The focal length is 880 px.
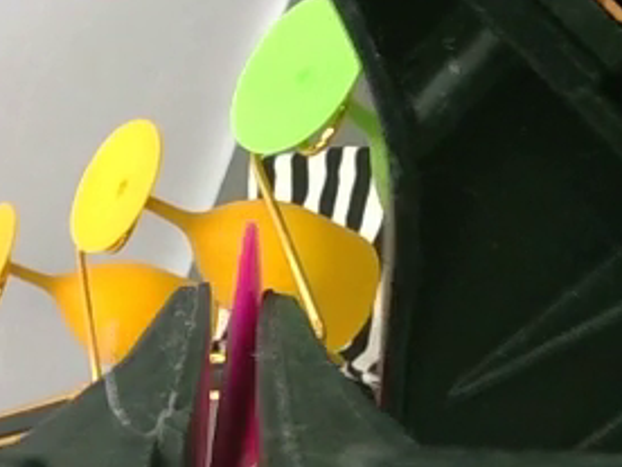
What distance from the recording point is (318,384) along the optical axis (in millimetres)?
100

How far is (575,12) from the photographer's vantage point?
0.345ft

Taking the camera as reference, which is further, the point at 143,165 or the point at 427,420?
the point at 143,165

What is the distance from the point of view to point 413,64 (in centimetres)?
11.6

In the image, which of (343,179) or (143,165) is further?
(343,179)

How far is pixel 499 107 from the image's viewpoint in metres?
0.119

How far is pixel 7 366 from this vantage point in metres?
0.827

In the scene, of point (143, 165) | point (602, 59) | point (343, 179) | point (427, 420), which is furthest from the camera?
point (343, 179)

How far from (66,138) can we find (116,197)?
0.411 metres

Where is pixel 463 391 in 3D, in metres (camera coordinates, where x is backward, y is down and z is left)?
(-0.143, 0.025, -0.024)

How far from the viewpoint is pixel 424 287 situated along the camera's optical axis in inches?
5.28

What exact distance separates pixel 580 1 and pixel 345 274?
0.413 m

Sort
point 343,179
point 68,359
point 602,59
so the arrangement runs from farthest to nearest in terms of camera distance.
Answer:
point 68,359, point 343,179, point 602,59

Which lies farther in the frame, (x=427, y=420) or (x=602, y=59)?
(x=427, y=420)

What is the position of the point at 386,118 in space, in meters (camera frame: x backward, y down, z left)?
(-0.119, -0.015, -0.010)

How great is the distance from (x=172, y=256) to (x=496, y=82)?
0.821 metres

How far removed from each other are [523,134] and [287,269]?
1.227 feet

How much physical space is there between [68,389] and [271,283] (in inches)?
17.99

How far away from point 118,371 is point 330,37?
27.3 cm

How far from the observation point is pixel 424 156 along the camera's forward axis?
0.122 m

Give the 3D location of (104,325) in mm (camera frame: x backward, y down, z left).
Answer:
(-589, 62, 139)

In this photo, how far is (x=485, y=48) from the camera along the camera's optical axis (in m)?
0.114

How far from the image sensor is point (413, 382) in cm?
14.2
